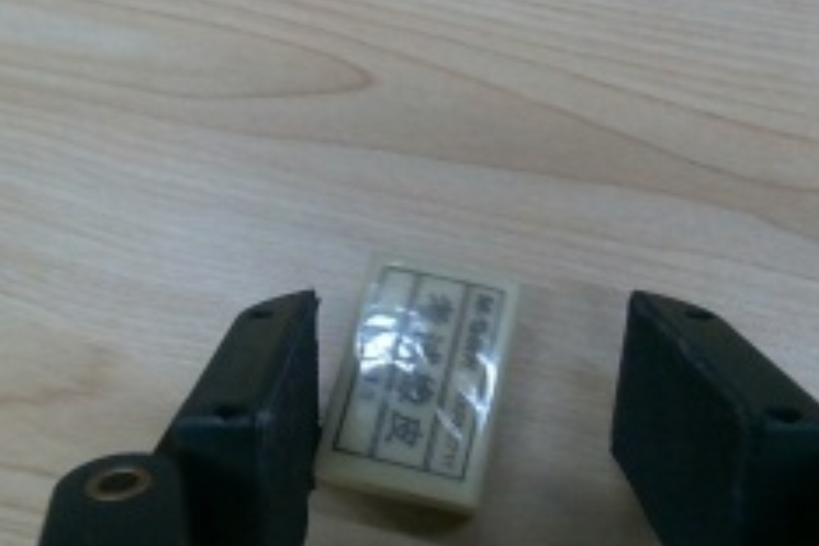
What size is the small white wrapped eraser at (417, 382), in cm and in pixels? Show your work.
True span ~ 3.1 cm
Edge pixels: (397, 493), (437, 273)
Span in the image = sqrt((437 - 397)**2 + (493 - 273)**2) = 224 px
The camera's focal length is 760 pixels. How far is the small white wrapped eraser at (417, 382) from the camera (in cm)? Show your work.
Distance from the camera = focal length * true span / span in the image = 760 * 3.1 / 224 = 10.5 cm
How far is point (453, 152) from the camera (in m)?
0.129
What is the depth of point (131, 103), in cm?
13.7
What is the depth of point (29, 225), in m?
0.129
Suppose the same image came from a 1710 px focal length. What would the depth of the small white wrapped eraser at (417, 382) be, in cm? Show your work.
Distance from the camera = focal length * true span / span in the image = 1710 * 3.1 / 224 = 23.7 cm
